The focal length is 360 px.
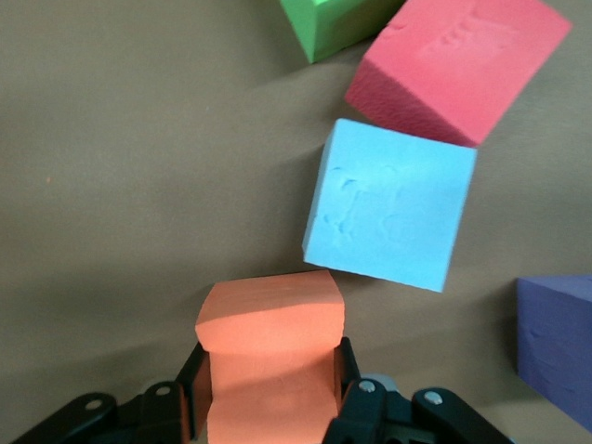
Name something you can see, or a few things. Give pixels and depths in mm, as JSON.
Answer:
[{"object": "blue block", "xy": [388, 204], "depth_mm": 148}, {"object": "orange block", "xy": [269, 324], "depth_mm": 139}]

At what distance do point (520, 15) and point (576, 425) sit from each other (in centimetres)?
22.9

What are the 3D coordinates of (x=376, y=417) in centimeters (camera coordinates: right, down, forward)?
(2.2, 5.3, 9.7)

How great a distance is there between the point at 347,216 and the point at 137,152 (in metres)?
0.131

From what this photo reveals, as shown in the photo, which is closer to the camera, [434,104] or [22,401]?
[434,104]

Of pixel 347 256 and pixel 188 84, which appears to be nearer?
pixel 347 256

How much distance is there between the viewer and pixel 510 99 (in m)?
0.146

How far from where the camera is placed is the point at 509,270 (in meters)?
0.208

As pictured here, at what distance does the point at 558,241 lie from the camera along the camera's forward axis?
0.207m

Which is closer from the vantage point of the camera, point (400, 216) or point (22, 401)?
point (400, 216)

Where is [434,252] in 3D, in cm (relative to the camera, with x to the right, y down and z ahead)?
(5.8, 1.3, 14.9)

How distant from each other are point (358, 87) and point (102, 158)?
14.8 cm

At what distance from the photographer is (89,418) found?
0.325 feet

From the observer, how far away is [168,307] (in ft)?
0.687

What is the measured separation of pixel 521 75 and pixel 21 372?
0.302 m

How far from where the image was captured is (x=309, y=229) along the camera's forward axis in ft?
0.558

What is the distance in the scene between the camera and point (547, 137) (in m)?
0.205

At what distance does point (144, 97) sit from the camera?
0.204 metres
